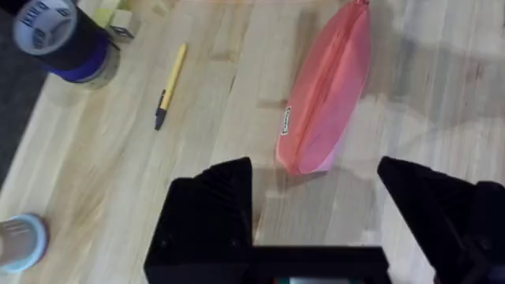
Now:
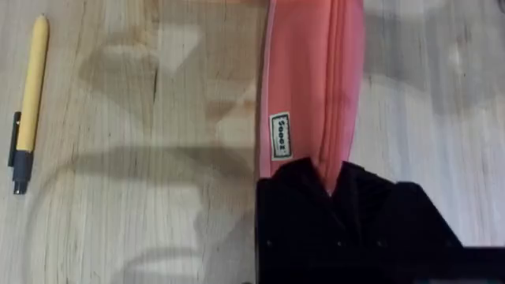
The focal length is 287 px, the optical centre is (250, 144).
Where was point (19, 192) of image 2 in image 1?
[156, 129]
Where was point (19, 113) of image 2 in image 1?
[164, 90]
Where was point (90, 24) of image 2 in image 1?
[206, 48]
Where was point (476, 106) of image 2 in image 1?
[472, 130]
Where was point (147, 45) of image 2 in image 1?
[233, 61]
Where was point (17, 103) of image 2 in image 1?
[164, 85]
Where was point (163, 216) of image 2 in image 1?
[220, 157]
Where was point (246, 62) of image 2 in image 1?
[288, 77]
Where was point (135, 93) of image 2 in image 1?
[220, 87]
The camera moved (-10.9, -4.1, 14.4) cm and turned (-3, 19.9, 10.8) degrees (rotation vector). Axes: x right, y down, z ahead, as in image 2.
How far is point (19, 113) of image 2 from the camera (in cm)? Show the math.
Match in image 1: (164, 90)
Lens distortion: small
With the camera's turn undone = (164, 90) rotated by (3, -19.9, -10.8) degrees = (23, 93)
Parallax in y = 93 - 113 = -20 px
Pixels from centre = 93 - 144 = -51 px
Depth = (focal length * move down - pixels from centre * move ahead) / parallax = (287 * (-4.1) - (-51) * 14.4) / (-20) = (-1176.7 - (-734.4)) / (-20) = -442.3 / (-20) = 22.1 cm
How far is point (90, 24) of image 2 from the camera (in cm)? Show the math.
Match in image 1: (206, 48)
Lens distortion: small
With the camera's turn undone = (206, 48) rotated by (3, -19.9, -10.8) degrees = (69, 38)
Parallax in x = 69 - 90 = -21 px
Pixels from centre = 69 - 250 = -181 px
Depth = (focal length * move right - pixels from centre * move ahead) / parallax = (287 * (-10.9) - (-181) * 14.4) / (-21) = (-3128.3 - (-2606.4)) / (-21) = -521.9 / (-21) = 24.9 cm
